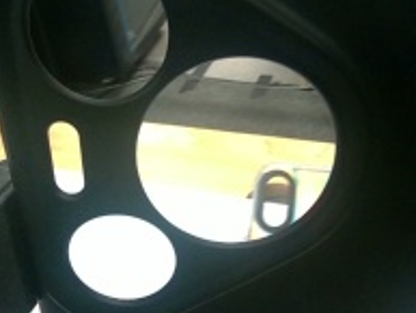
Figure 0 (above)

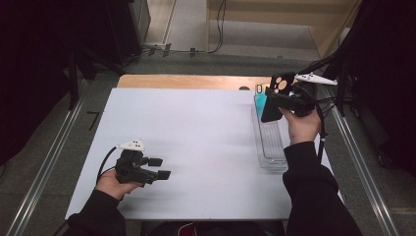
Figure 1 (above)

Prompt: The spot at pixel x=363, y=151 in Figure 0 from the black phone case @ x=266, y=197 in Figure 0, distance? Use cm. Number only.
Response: 16.8

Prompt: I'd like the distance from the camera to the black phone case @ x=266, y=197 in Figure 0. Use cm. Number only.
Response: 24.4

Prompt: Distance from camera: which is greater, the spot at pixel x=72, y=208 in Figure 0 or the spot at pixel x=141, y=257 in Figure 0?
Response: spot at pixel x=141, y=257 in Figure 0

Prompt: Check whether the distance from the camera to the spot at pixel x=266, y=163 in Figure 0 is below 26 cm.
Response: nope

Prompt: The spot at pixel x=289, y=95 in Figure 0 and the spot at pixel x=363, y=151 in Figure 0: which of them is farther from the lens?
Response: spot at pixel x=289, y=95 in Figure 0

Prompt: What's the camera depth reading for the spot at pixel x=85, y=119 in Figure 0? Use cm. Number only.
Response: 7.6

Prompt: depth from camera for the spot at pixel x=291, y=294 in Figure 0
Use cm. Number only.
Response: 8.5

